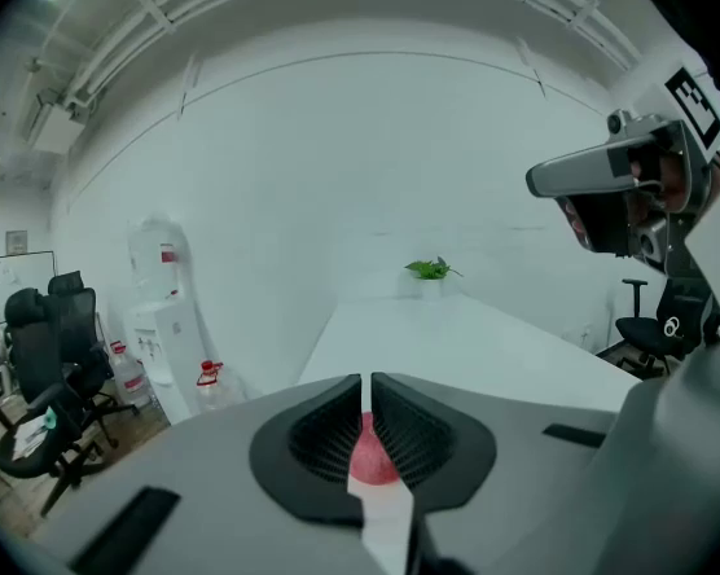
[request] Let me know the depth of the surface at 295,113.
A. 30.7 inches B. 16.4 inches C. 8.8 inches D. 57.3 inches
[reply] A
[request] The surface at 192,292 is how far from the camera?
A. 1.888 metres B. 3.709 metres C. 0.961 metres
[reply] C
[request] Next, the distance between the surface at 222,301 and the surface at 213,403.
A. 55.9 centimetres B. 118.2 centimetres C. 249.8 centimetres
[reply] A
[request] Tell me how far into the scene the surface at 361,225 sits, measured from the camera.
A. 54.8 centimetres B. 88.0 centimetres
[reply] B
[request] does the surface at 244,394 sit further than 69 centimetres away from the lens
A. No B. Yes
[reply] B
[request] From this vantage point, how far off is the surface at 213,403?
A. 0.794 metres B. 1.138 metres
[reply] A
